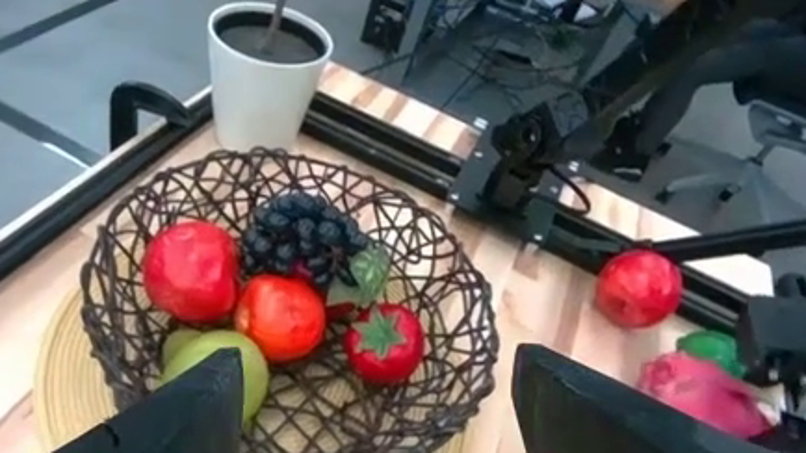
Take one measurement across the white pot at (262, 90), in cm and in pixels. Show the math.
True span ≈ 11.7 cm
Opposite edges: (210, 76), (320, 76)
Span in pixels = 320 − 210 = 110 px
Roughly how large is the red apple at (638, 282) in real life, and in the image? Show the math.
True span ≈ 8.1 cm
Opposite edges: (638, 251), (638, 327)
Span in pixels = 327 − 251 = 76 px
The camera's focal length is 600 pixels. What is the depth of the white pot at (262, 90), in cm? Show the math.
Distance from the camera = focal length × true span / span in pixels = 600 × 11.7 / 110 = 63.8 cm
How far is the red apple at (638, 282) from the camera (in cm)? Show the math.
Distance from the camera = focal length × true span / span in pixels = 600 × 8.1 / 76 = 63.9 cm
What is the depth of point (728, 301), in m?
0.707
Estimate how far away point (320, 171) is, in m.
0.706
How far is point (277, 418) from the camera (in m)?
0.487
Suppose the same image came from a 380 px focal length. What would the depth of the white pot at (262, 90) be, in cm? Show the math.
Distance from the camera = focal length × true span / span in pixels = 380 × 11.7 / 110 = 40.4 cm
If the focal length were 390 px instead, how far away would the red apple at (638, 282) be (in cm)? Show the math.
Distance from the camera = focal length × true span / span in pixels = 390 × 8.1 / 76 = 41.6 cm
